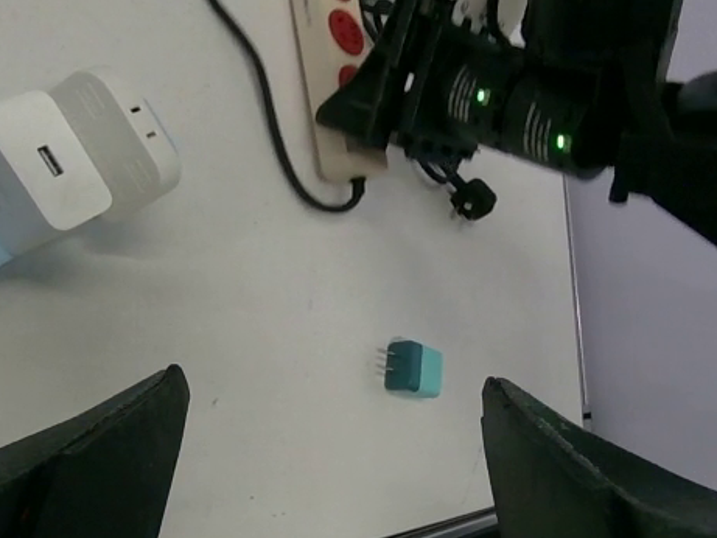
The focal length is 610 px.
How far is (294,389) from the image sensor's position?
0.425 metres

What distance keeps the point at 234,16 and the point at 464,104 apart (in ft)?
0.618

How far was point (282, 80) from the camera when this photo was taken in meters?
0.468

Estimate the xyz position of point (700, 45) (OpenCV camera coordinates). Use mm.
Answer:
(440, -286, 800)

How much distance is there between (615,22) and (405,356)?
11.34 inches

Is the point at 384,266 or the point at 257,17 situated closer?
the point at 257,17

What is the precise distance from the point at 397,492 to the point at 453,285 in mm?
206

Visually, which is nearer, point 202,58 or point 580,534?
point 580,534

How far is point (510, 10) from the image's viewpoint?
387 millimetres

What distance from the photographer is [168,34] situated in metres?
0.400

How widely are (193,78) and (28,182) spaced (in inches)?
7.65

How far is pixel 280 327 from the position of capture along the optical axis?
1.397 feet

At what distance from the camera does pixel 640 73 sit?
11.59 inches

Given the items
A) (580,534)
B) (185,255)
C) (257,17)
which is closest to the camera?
(580,534)

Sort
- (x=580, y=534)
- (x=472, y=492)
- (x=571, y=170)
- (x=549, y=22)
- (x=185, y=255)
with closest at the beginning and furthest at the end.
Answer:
(x=580, y=534), (x=549, y=22), (x=571, y=170), (x=185, y=255), (x=472, y=492)

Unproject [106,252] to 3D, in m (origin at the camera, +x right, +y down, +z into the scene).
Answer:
(-0.142, -0.009, 0.343)

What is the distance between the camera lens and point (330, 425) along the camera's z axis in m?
0.444

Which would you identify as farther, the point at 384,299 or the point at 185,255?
the point at 384,299

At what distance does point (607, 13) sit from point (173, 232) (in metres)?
0.264

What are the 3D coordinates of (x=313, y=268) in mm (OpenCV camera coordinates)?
(-34, 0, 458)

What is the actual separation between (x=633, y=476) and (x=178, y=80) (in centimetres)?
38.3

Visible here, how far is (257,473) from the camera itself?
1.280ft

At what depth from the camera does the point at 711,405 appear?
2.412 ft
